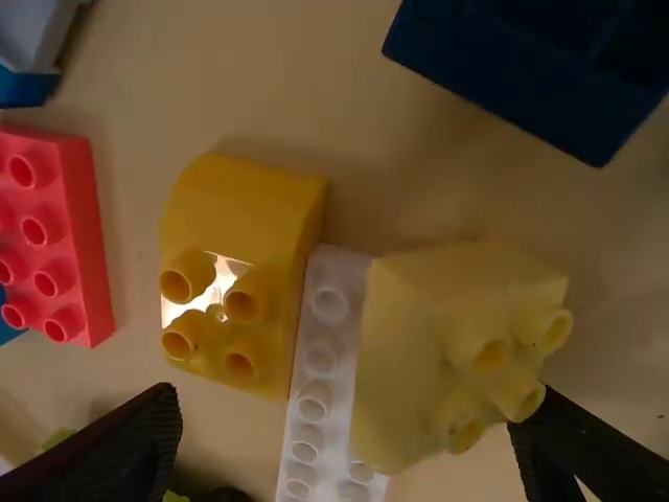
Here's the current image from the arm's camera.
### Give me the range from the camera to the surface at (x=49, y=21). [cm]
9.0 cm

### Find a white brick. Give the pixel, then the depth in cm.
(x=325, y=361), 9.9 cm

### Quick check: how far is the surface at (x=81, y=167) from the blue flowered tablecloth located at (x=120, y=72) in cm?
no blue flowered tablecloth in view

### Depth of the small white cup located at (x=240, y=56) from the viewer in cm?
not in this picture

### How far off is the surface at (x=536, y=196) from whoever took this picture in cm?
8.5 cm

